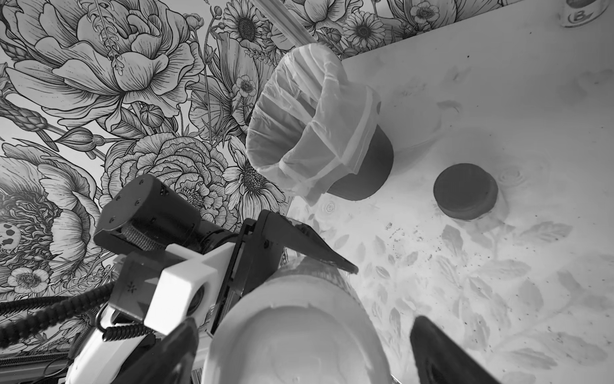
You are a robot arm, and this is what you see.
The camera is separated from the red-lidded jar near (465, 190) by 29.9 centimetres.
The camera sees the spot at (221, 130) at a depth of 65.3 centimetres.
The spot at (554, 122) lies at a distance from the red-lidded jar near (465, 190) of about 20.6 centimetres.
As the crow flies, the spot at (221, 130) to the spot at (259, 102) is 20.7 centimetres.
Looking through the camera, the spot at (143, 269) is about 12.4 centimetres away.
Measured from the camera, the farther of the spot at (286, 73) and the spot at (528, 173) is the spot at (286, 73).
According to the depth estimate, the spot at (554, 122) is 35.4 centimetres from the camera.
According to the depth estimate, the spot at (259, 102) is 50.4 centimetres from the camera.
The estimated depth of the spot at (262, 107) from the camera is 50.7 centimetres.
